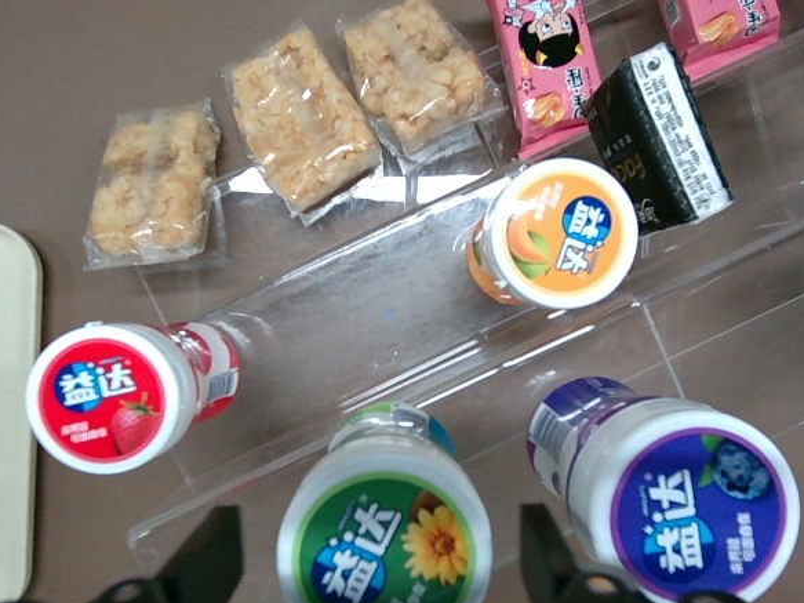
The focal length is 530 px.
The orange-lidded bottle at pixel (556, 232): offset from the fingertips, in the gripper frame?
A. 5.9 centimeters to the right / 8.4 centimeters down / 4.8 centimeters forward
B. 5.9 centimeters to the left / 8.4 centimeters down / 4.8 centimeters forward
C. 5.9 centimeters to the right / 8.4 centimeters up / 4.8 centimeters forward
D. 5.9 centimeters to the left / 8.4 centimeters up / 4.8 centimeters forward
C.
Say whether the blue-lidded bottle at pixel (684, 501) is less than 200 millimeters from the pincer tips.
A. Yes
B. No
A.
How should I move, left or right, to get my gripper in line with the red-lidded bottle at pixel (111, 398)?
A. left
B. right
A.
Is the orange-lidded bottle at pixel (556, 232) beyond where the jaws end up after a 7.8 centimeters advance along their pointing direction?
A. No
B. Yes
A.
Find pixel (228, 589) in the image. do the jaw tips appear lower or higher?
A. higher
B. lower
A.
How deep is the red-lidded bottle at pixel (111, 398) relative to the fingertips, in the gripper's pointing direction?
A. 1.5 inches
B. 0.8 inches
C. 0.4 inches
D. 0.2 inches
A.
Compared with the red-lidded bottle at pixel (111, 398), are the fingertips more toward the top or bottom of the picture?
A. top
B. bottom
B.
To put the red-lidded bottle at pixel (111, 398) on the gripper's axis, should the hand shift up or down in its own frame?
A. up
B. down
A.
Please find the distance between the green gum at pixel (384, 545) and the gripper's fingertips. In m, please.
0.023 meters
